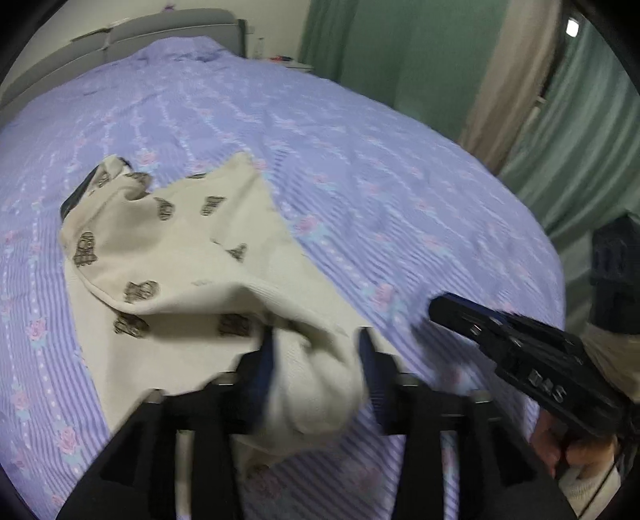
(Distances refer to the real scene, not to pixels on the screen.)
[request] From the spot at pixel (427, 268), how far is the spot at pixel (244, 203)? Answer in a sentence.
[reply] The direct distance between the spot at pixel (427, 268) and the spot at pixel (244, 203) works out to 6.2 inches.
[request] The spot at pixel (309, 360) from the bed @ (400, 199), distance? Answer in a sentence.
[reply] Between the spot at pixel (309, 360) and the bed @ (400, 199), the distance is 8.0 inches.
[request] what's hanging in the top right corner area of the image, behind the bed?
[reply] Green and beige curtains
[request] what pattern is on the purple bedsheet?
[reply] Stripes with small pink flowers
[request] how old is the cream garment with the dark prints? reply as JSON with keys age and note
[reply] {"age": null, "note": "can't tell the garment's age from a photo"}
